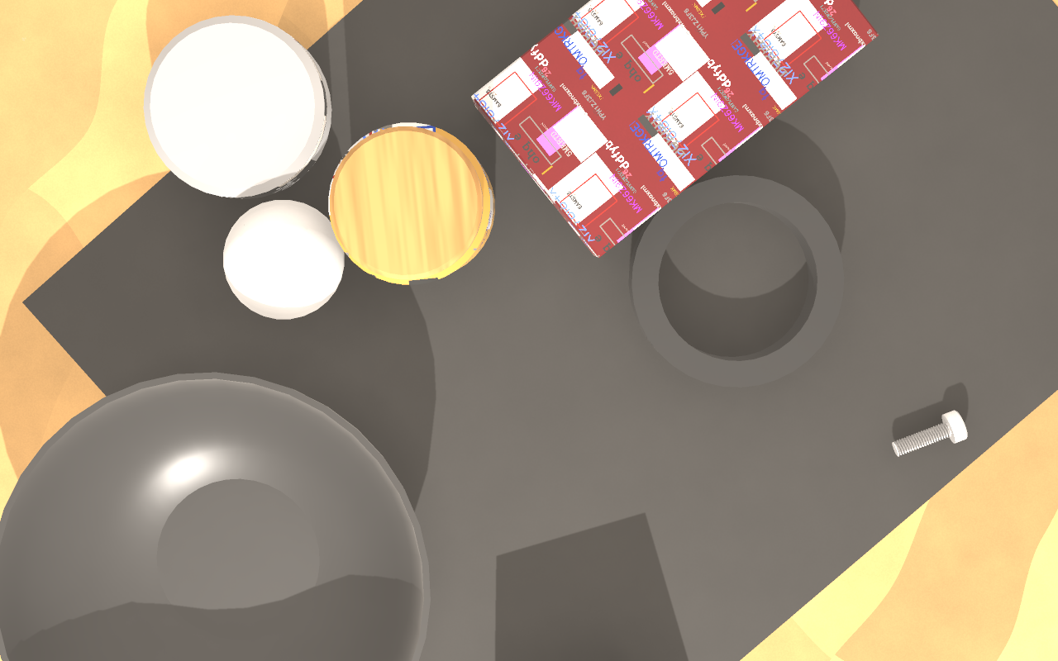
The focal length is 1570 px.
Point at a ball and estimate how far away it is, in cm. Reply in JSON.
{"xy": [283, 259], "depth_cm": 71.5}
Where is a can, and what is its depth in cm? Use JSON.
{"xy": [237, 107], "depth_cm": 73.2}
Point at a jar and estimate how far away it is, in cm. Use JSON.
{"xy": [411, 203], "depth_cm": 64.7}
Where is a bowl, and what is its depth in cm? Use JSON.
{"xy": [211, 534], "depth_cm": 77.7}
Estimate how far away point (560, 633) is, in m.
0.784
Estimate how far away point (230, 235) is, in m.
0.731
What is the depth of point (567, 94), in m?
0.706
